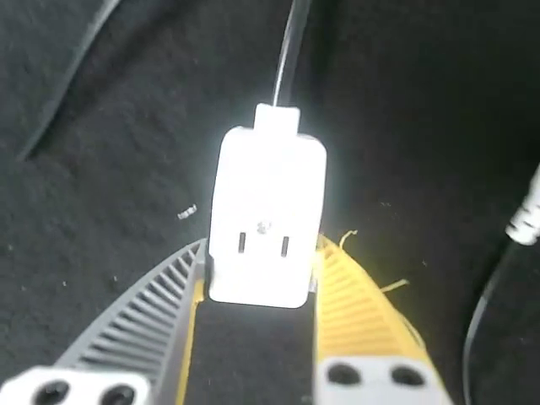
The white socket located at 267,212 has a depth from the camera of 11 cm.
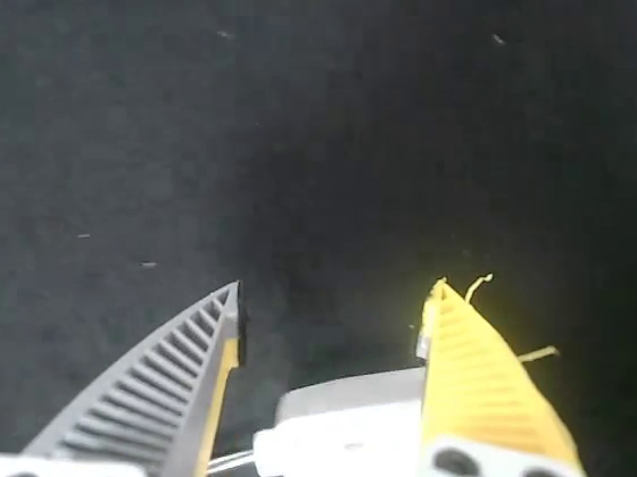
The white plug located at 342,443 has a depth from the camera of 12 cm.
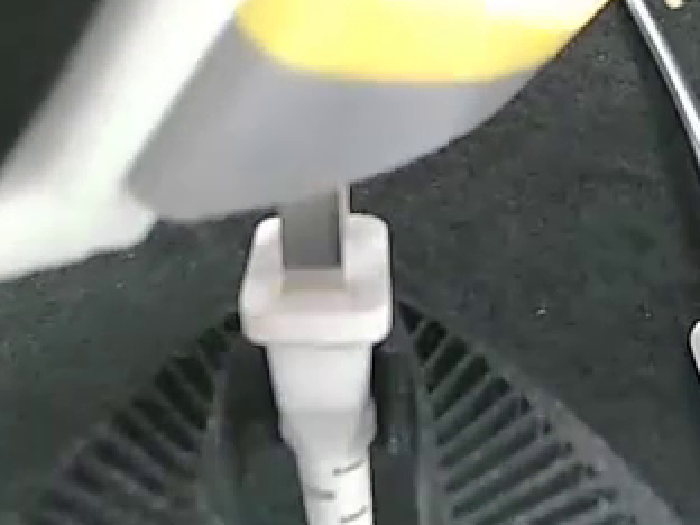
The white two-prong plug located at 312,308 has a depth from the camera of 11 cm.
